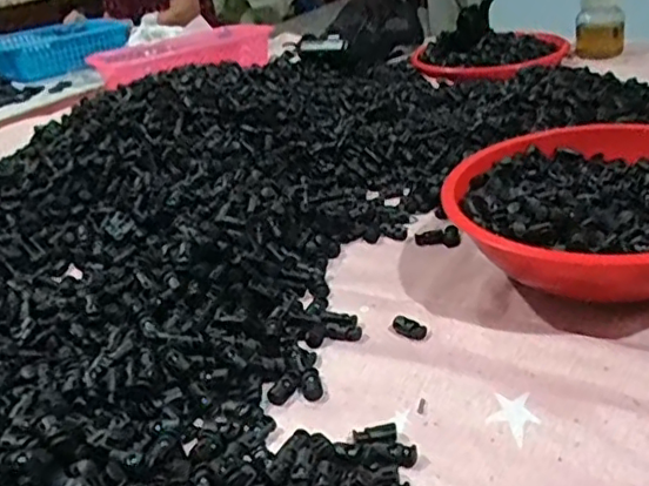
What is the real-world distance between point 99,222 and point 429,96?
17.79 inches

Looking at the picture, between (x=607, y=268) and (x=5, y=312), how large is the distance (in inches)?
18.39

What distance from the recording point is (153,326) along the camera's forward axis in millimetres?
530

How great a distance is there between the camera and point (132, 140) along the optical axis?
77.0cm

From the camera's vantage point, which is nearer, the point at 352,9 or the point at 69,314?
the point at 69,314

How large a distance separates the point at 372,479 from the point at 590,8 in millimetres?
875

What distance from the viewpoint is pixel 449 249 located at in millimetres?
605

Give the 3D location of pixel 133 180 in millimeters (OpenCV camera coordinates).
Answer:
(-195, -64, 734)

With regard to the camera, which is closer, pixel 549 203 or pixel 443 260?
pixel 549 203

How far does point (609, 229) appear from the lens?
1.533 ft

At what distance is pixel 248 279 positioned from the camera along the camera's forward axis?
569 millimetres

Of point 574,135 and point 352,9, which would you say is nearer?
point 574,135

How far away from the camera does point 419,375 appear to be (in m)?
0.465

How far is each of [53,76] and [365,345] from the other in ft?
3.622

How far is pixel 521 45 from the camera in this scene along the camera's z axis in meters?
1.031

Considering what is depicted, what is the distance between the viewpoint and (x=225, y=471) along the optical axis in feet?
1.287

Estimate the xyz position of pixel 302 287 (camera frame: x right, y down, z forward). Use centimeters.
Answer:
(-1.8, 3.7, 58.8)

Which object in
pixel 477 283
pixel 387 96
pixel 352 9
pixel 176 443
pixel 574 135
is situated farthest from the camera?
pixel 352 9

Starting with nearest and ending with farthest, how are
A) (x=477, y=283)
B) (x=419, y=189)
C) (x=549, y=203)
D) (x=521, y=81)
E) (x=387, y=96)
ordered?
(x=549, y=203) → (x=477, y=283) → (x=419, y=189) → (x=521, y=81) → (x=387, y=96)

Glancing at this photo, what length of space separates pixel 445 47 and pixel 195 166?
1.722 ft

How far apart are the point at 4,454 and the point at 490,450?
0.935ft

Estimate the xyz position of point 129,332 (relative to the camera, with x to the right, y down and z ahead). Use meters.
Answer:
(-0.145, 0.068, 0.535)

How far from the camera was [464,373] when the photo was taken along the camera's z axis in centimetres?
45.9
